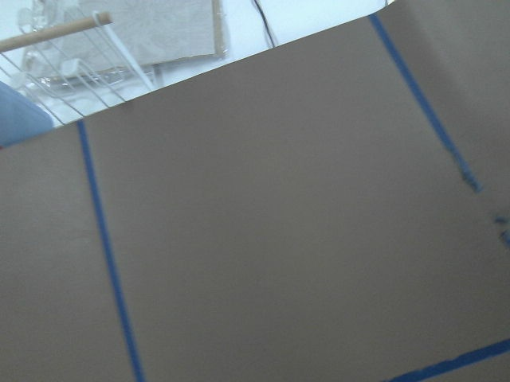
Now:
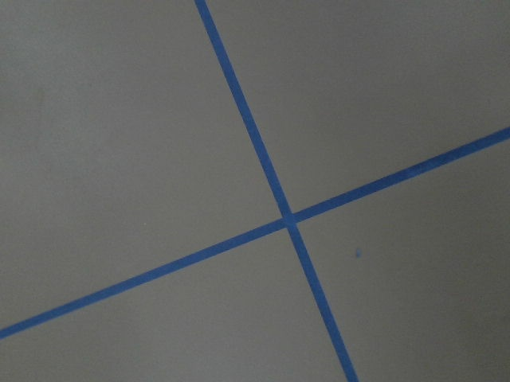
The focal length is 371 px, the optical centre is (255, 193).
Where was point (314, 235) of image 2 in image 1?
out of view
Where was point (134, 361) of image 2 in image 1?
out of view
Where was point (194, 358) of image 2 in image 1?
out of view
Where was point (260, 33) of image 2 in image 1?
[138, 252]
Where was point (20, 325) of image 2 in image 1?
out of view
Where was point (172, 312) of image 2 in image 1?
out of view
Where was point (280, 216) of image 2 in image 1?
out of view
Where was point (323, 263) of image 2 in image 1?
out of view
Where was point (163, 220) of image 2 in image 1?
out of view
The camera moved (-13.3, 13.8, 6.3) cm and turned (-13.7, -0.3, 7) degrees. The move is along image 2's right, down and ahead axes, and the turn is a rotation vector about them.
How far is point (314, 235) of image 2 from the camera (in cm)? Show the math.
In image 1: out of view, so can't triangulate
Depth by eye ≈ 34.7 cm
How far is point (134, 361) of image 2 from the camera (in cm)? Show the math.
In image 1: out of view, so can't triangulate
Depth by eye ≈ 37.3 cm
